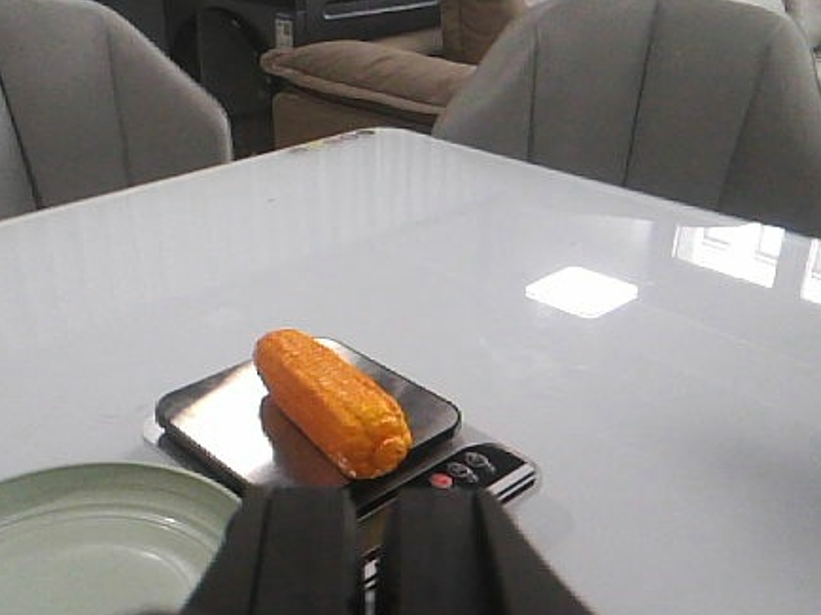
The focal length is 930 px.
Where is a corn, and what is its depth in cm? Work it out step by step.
Position in the image: (326, 396)
Edge pixels: (301, 430), (360, 371)
Span in pixels = √((360 − 301)² + (430 − 371)²) = 83 px
Actual span ≈ 4.5 cm
Depth = focal length × actual span ÷ span in pixels = 930 × 4.5 ÷ 83 = 50.4 cm
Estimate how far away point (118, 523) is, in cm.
49.6
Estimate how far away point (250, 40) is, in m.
2.221
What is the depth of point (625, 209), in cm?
94.5
